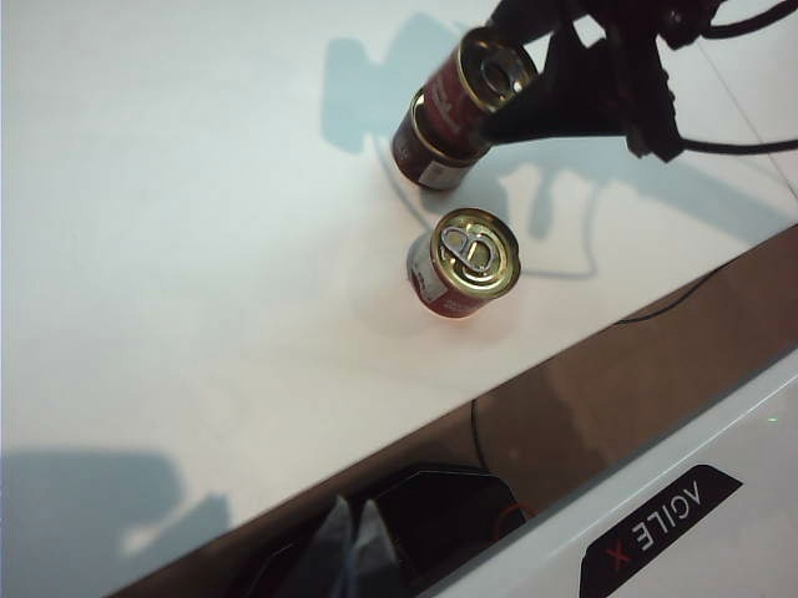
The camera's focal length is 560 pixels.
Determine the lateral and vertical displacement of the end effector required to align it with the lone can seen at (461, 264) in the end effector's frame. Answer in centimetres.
Right: 3.5 cm, then down: 4.9 cm

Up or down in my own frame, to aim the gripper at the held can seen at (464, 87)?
Up

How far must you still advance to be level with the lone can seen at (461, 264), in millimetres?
208 mm

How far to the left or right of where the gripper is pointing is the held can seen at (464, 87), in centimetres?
Right: 3.4 cm

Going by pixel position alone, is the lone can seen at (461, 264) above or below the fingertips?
Above

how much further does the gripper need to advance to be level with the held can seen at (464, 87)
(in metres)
0.234 m

